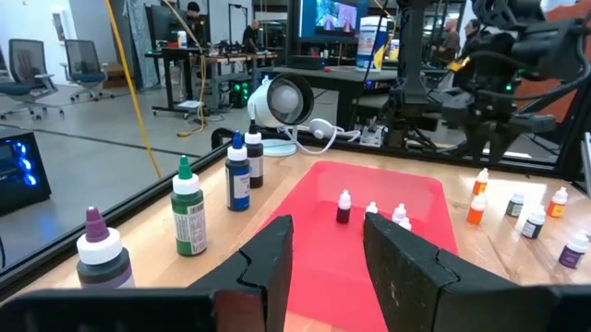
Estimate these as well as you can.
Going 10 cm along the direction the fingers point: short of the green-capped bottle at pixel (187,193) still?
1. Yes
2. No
1. Yes
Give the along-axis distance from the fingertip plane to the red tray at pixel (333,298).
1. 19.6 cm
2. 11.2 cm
2. 11.2 cm
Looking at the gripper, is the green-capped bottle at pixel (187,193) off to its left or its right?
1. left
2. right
1. left
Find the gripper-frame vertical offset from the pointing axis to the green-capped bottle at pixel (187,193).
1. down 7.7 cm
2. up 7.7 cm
1. down 7.7 cm
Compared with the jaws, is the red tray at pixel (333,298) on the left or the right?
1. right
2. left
1. right
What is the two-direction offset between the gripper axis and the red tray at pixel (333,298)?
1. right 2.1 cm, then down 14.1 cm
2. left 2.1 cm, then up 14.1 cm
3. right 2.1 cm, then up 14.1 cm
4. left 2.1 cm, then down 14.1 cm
1. right 2.1 cm, then down 14.1 cm
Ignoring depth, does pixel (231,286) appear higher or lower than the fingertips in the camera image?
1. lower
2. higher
1. lower
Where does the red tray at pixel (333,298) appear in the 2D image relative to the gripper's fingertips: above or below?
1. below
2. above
1. below
